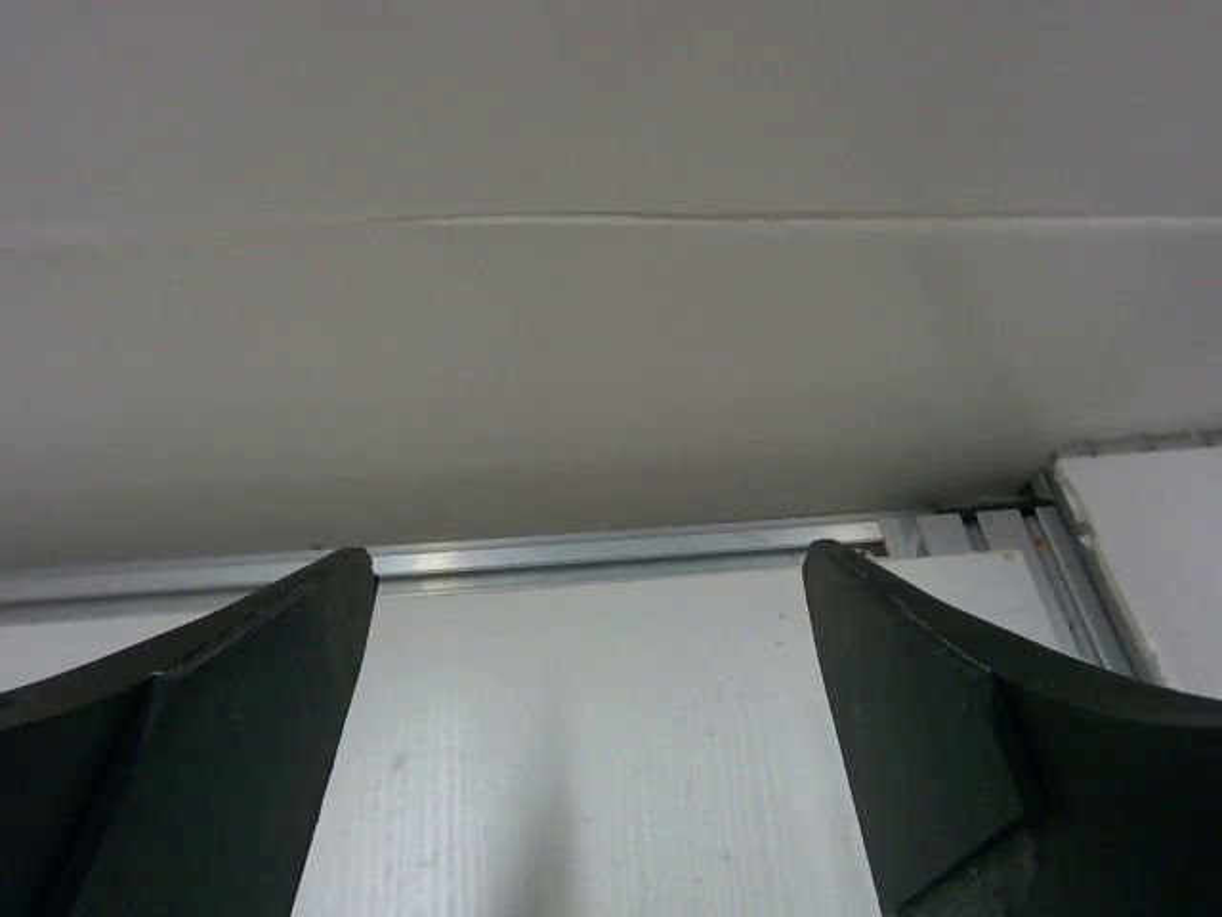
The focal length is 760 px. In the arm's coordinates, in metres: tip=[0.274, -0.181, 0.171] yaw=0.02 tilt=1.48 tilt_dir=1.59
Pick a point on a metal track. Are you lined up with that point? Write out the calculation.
Metal track: at (631, 554)
Going straight down, the gripper lands at: (606, 758)
Offset right in the image ~ 0.011 m
Offset up in the image ~ 0.082 m
Image right, in the arm's axes = (cos(yaw), sin(yaw)) = (cos(0.02), sin(0.02)) = (1.000, 0.020)
Image up, in the arm's axes = (-sin(yaw), cos(yaw)) = (-0.020, 1.000)
Move = offset right * image right + offset up * image up = 0.011 * (1.000, 0.020) + 0.082 * (-0.020, 1.000) = (0.009, 0.082) m
Goal = tip + move = (0.274, -0.181) + (0.009, 0.082) = (0.283, -0.099) m
Length of the move = sqrt(0.009**2 + 0.082**2) = 0.082 m
Lined up (within 0.02 m)? 0.082 >= 0.02, so no
